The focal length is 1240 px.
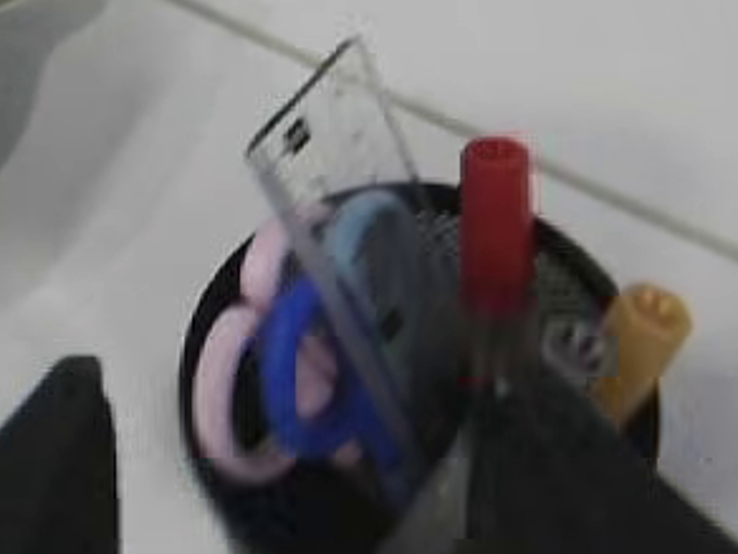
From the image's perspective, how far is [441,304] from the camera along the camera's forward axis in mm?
218

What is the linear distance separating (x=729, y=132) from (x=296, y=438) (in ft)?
0.66

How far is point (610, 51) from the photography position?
37.7 centimetres

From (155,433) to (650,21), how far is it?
0.19m

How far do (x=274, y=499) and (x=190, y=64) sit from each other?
0.19 metres

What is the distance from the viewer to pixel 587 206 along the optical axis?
351mm

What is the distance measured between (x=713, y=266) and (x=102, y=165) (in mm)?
174

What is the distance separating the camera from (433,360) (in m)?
0.22

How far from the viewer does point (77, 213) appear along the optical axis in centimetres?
35.2

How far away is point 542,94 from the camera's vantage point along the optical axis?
37.0 centimetres

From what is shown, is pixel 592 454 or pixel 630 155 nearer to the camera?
pixel 592 454

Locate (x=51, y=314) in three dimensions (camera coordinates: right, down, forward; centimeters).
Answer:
(-8.6, 1.0, 33.8)

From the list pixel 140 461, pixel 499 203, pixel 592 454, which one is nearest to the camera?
pixel 592 454

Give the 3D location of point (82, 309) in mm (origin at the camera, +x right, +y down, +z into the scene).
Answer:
(-78, 9, 338)

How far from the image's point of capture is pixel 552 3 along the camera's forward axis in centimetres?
38.6

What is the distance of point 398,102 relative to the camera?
1.213 feet

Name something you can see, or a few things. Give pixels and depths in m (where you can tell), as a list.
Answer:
- red-capped glue stick [491,223]: 0.204 m
- clear ruler [357,231]

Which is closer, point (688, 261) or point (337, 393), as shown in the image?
point (337, 393)
